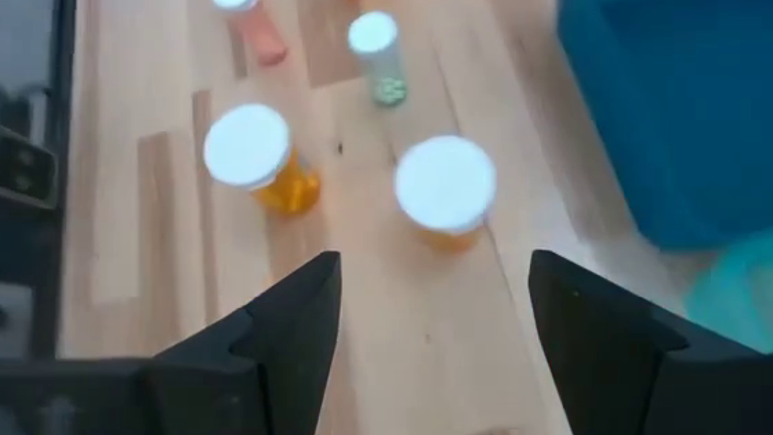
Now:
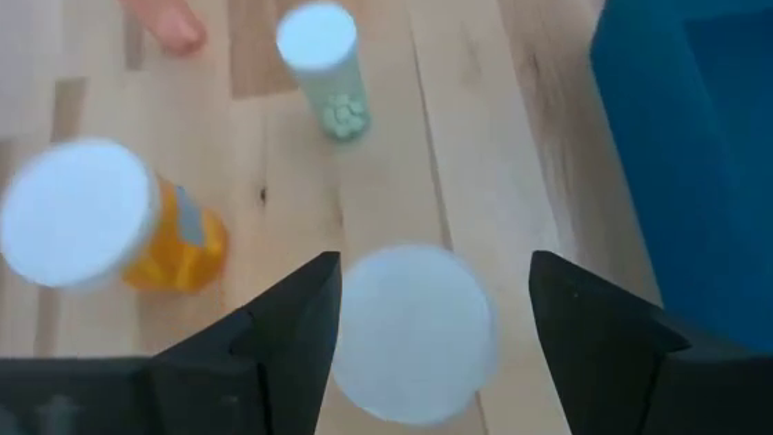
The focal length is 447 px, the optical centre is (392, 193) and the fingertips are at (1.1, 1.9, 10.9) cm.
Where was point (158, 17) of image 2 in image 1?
[258, 41]
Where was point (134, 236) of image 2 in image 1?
[282, 158]
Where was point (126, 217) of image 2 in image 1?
[276, 147]
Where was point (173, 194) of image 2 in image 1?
[293, 141]
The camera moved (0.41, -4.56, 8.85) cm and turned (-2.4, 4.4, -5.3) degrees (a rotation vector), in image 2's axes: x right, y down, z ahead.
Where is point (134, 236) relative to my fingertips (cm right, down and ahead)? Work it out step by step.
Match in image 1: (282, 158)
Lens distortion: small
Corrected for the turn = (282, 158) rotated by (2.4, -4.4, 5.3) degrees = (249, 126)
Parallax in x = 249 − 134 = 115 px
Pixels from centre = 249 − 392 = -143 px
Depth = (focal length × move right − pixels from centre × move ahead) ÷ parallax = (447 × 0.41 − (-143) × 8.85) ÷ 115 = (183.27 − (-1265.55)) ÷ 115 = 1448.82 ÷ 115 = 12.6 cm
Right of the camera = (x − centre x) × depth ÷ focal length = (134 − 392) × 12.6 ÷ 447 = -7.3 cm
Down from the camera = (y − centre y) × depth ÷ focal length = (236 − 193) × 12.6 ÷ 447 = 1.2 cm
Offset = (right, down, depth) − fingertips = (-7.3, 1.2, 12.6) − (1.1, 1.9, 10.9) = (-8.4, -0.7, 1.7) cm
Between the fingers? no
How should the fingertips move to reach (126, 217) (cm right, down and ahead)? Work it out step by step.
Match in image 1: (276, 147)
Lens distortion: small
Corrected for the turn = (276, 147) rotated by (2.4, -4.4, 5.3) degrees = (244, 114)
Parallax in x = 244 − 126 = 118 px
Pixels from centre = 244 − 392 = -148 px
Depth = (focal length × move right − pixels from centre × move ahead) ÷ parallax = (447 × 0.41 − (-148) × 8.85) ÷ 118 = (183.27 − (-1309.8)) ÷ 118 = 1493.07 ÷ 118 = 12.7 cm
Right of the camera = (x − centre x) × depth ÷ focal length = (126 − 392) × 12.7 ÷ 447 = -7.6 cm
Down from the camera = (y − centre y) × depth ÷ focal length = (217 − 193) × 12.7 ÷ 447 = 0.7 cm
Offset = (right, down, depth) − fingertips = (-7.6, 0.7, 12.7) − (1.1, 1.9, 10.9) = (-8.7, -1.2, 1.8) cm
Between the fingers? no
